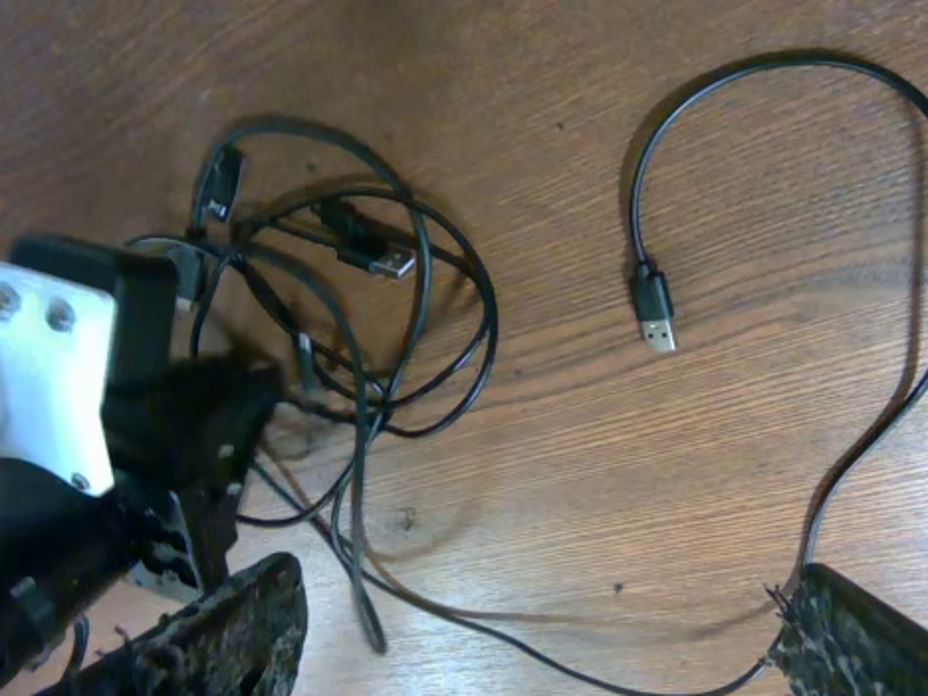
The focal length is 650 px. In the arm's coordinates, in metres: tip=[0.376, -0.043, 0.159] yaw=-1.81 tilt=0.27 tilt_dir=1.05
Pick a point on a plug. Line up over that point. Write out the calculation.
Plug: pixel (649, 288)
Going straight down, the gripper lands at: (668, 307)
Gap right in the image ≈ -0.007 m
Gap up in the image ≈ 0.008 m
Image right, in the arm's axes = (cos(yaw), sin(yaw)) = (cos(-1.81), sin(-1.81)) = (-0.237, -0.972)
Image up, in the arm's axes = (-sin(yaw), cos(yaw)) = (0.972, -0.237)
Move = gap right × image right + gap up × image up = -0.007 × (-0.237, -0.972) + 0.008 × (0.972, -0.237) = (0.009, 0.005) m
Goal = tip + move = (0.376, -0.043) + (0.009, 0.005) = (0.385, -0.038) m
Distance to move = √(0.009² + 0.005²) = 0.010 m
Already lined up (within 0.02 m)? 0.010 < 0.02, so yes
